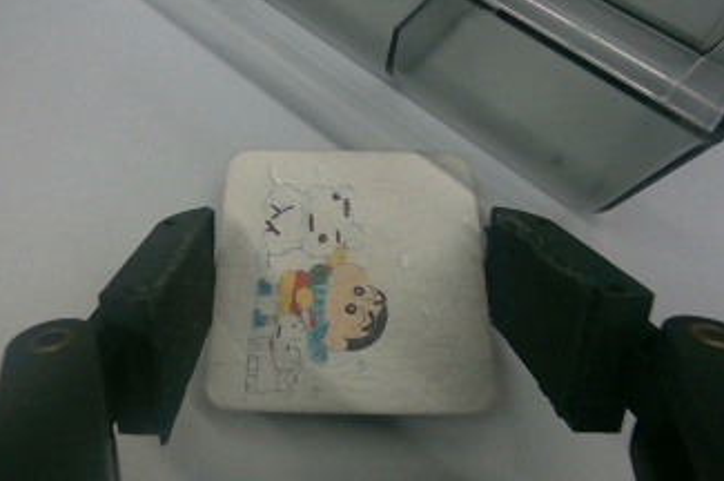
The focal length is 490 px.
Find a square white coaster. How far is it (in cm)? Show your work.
Location: (350, 328)
Edges: (217, 282), (482, 282)
Apparent size = 482 - 217 = 265 px
True size ≈ 4.9 cm
Depth = focal length * true size / apparent size = 490 * 4.9 / 265 = 9.1 cm
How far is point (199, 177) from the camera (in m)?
0.125
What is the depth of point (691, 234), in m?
0.117
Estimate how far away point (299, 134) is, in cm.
12.9
